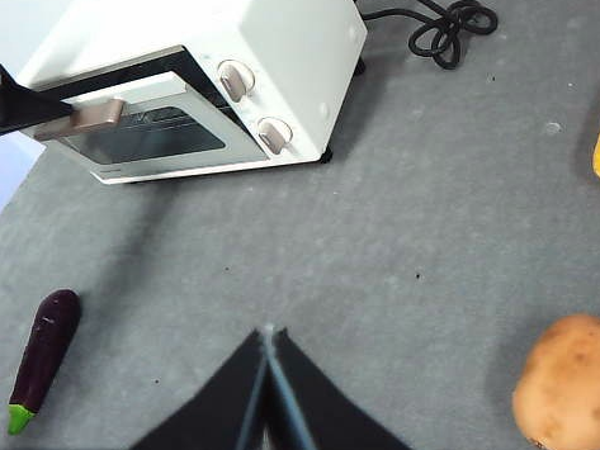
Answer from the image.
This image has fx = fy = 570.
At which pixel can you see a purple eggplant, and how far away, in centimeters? <45, 355>, 63.1 cm
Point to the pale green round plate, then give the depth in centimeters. Can't see any pale green round plate
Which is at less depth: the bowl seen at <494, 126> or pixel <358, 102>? No bowl in view
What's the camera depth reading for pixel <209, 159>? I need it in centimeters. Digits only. 67.2
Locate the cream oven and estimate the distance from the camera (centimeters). <226, 19>, 49.3 cm
